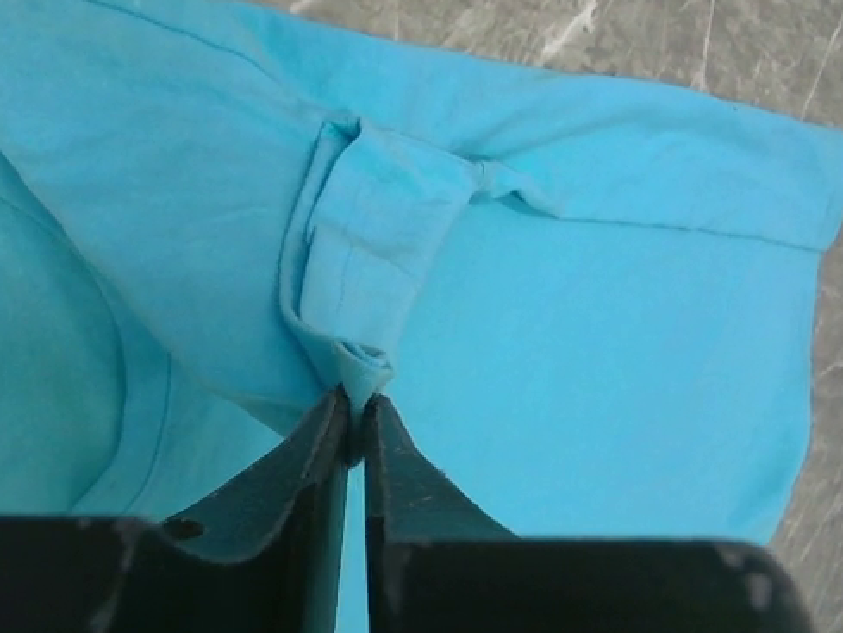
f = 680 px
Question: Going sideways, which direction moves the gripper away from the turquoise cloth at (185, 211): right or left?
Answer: right

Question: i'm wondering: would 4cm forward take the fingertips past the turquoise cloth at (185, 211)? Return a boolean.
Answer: false

